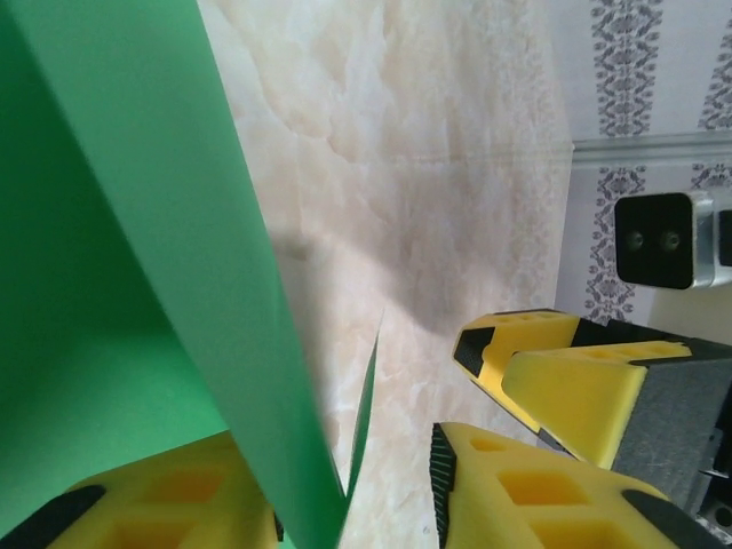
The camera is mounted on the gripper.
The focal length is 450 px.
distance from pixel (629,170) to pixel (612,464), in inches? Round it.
30 inches
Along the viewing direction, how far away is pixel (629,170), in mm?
751 millimetres
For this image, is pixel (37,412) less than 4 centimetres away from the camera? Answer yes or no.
no
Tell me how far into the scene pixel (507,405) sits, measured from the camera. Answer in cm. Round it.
20 centimetres
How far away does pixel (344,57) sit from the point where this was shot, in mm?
168 millimetres
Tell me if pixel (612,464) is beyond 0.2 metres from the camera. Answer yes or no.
no
